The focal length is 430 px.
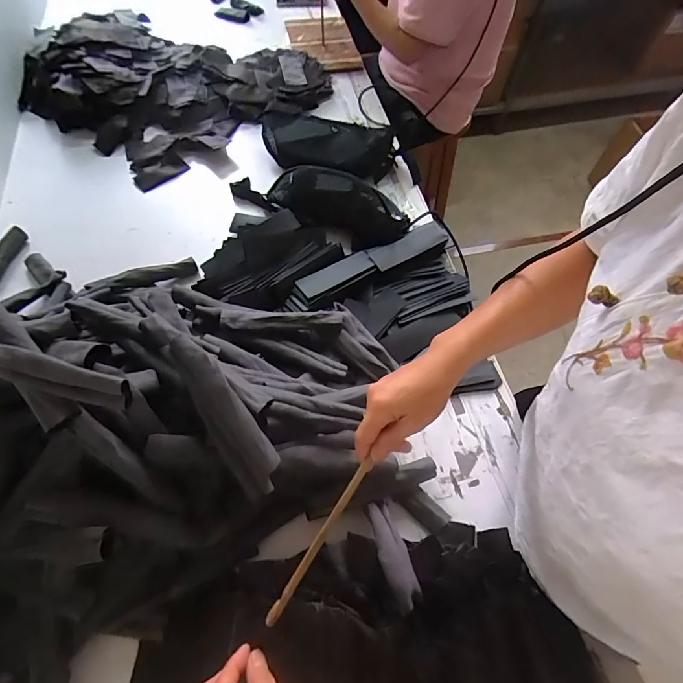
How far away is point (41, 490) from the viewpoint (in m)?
0.43

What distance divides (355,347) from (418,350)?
0.362 ft

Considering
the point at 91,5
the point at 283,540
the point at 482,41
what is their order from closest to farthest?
the point at 283,540
the point at 482,41
the point at 91,5

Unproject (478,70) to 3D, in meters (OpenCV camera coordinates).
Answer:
(0.355, -0.702, 1.105)

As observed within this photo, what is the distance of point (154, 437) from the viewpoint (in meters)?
0.48

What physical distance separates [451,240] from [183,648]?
751 millimetres

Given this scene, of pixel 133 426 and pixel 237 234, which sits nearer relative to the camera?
pixel 133 426

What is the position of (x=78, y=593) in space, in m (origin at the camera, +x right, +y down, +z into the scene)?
(-0.290, 0.277, 0.469)

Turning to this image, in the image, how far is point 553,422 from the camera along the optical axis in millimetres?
345

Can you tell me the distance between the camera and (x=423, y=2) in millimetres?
960

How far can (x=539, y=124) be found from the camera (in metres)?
2.25

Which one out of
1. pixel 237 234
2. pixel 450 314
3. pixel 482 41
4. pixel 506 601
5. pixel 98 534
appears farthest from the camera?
pixel 482 41

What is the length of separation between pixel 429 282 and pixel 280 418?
1.307ft

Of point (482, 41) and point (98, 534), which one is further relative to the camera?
point (482, 41)

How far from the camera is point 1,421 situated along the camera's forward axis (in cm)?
43.4

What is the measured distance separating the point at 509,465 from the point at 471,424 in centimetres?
8.0

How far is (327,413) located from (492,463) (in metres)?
0.28

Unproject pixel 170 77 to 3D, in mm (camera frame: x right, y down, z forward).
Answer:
(-418, -647, 1045)

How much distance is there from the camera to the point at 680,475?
0.23m

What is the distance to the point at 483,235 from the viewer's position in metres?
2.20

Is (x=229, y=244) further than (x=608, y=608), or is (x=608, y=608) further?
(x=229, y=244)

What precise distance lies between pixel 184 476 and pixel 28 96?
1.04 m

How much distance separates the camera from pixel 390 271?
77.7 centimetres
